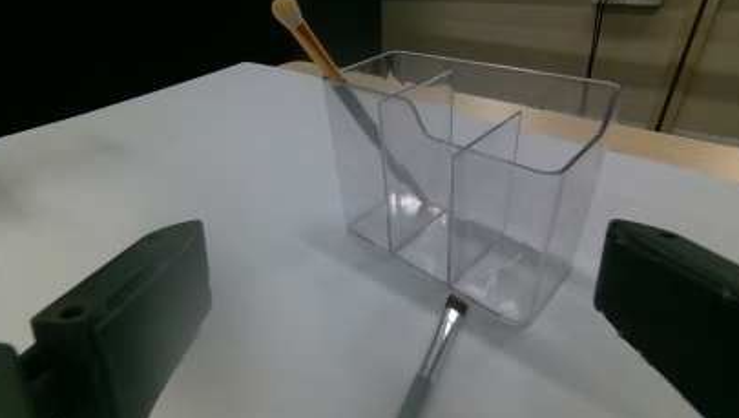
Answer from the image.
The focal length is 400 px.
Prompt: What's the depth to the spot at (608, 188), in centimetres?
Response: 27.2 centimetres or so.

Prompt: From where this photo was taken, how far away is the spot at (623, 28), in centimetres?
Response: The spot at (623, 28) sits about 118.0 centimetres away.

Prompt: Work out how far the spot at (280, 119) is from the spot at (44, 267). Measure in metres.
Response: I get 0.248 metres.

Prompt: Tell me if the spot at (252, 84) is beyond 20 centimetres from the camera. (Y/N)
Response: Y

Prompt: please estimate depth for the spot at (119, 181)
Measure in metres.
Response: Around 0.341 metres.

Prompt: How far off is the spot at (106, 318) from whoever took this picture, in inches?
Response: 2.1 inches, roughly.

